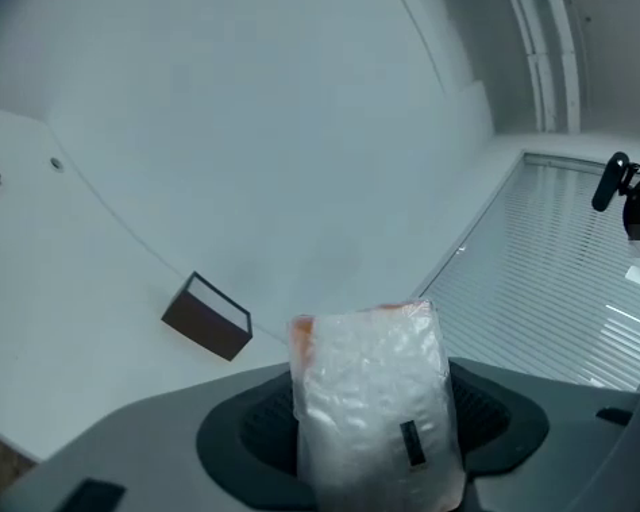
The photo places the packet at x=374, y=431 at a depth of 7.3 centimeters.
Along the camera's viewing axis, the container at x=207, y=316 is 50.4 centimeters out.
Along the camera's viewing axis, pixel x=474, y=174 is 95.7 centimeters out.
Of pixel x=505, y=187 and pixel x=180, y=266, the one farther from the camera is pixel x=505, y=187.
The distance between the lens and pixel x=444, y=404 is 7.1 centimeters.
The depth of pixel x=389, y=274 is 87.7 centimeters.
From the lens, pixel x=521, y=191 is about 72.5 centimeters away.
Pixel x=505, y=156 is at a depth of 89.5 centimeters.
